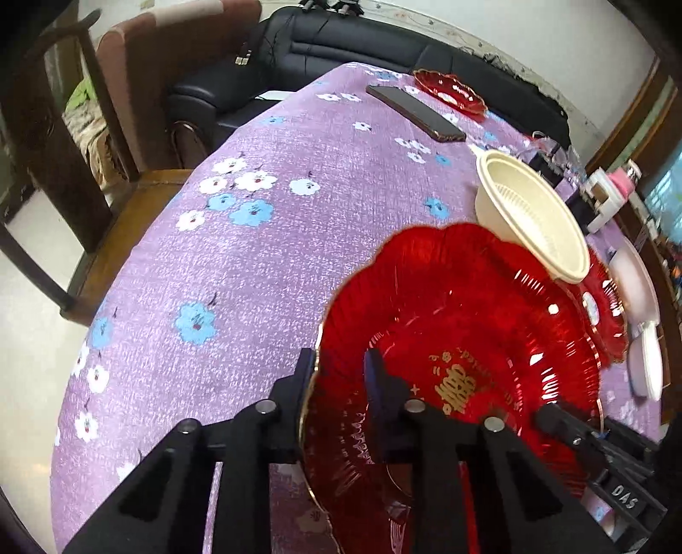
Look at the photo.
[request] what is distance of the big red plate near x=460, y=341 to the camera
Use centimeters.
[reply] Maybe 15.0 cm.
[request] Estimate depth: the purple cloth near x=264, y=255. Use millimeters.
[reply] About 143 mm from the camera.
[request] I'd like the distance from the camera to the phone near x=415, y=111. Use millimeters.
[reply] About 300 mm from the camera.
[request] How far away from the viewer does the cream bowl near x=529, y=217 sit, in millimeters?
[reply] Its depth is about 226 mm.
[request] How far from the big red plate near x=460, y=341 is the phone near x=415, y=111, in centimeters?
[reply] About 32.2 cm apart.
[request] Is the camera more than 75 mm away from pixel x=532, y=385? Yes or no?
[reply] yes
